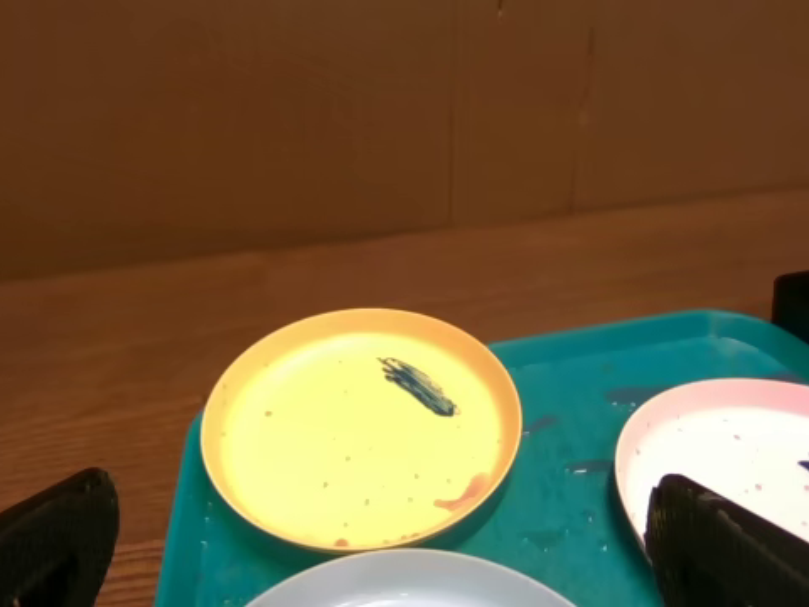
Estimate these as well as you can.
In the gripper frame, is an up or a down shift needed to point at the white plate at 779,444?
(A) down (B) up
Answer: (A)
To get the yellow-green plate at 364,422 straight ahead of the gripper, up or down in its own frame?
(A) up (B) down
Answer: (B)
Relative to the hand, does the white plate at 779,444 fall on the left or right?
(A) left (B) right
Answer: (B)
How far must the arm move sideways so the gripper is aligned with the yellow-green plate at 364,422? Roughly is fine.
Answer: Left by 11mm
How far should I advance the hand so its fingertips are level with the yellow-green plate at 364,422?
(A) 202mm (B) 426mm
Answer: (A)
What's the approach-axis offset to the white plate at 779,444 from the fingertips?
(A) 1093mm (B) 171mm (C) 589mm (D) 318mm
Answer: (B)
